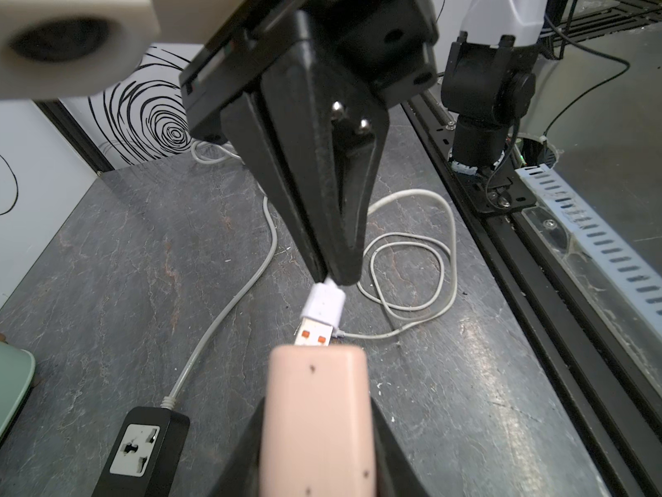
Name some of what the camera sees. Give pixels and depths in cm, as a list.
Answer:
- plug (322, 307): 10.7 cm
- adapter (319, 408): 6.5 cm

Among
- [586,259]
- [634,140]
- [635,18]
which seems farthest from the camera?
[635,18]

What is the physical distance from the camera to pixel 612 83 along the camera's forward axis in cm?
47.7

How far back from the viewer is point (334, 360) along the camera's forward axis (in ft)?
0.23

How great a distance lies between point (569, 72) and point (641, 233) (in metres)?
0.37

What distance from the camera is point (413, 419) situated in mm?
238

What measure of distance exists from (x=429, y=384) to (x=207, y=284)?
289 millimetres

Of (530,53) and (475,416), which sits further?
(530,53)

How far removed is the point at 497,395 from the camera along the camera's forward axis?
0.24 meters

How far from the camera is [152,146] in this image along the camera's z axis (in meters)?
0.67

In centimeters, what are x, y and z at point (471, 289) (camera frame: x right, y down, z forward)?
(14.7, 4.0, 30.2)

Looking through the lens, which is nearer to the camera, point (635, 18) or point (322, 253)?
point (322, 253)

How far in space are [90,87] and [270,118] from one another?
0.177 ft

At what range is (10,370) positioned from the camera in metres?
0.29

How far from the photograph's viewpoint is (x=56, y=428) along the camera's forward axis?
28.0cm

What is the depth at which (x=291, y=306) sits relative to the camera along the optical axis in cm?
32.6

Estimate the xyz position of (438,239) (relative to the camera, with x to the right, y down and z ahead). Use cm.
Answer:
(13.1, -1.0, 35.0)

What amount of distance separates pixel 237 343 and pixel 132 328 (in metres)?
0.15
